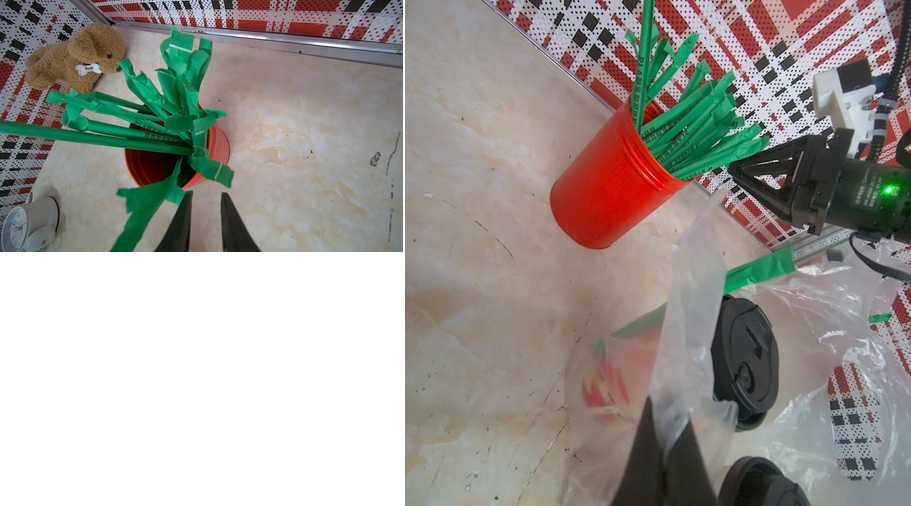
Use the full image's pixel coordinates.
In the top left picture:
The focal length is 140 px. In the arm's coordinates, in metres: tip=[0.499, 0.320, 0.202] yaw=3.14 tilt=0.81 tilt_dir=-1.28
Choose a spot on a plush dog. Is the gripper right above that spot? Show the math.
Plush dog: at (76, 55)
Spot straight below the gripper: (231, 183)
Error right in the image ≈ -0.315 m
Error up in the image ≈ 0.247 m
Image right, in the arm's axes = (cos(yaw), sin(yaw)) = (cos(3.14), sin(3.14)) = (-1.000, 0.002)
Image up, in the arm's axes = (-sin(yaw), cos(yaw)) = (-0.002, -1.000)
Move = error right * image right + error up * image up = -0.315 * (-1.000, 0.002) + 0.247 * (-0.002, -1.000) = (0.315, -0.248) m
Goal = tip + move = (0.499, 0.320) + (0.315, -0.248) = (0.814, 0.072) m
Length of the move = sqrt(0.315^2 + (-0.248)^2) = 0.401 m
Lined up (within 0.02 m)? 0.401 >= 0.02, so no
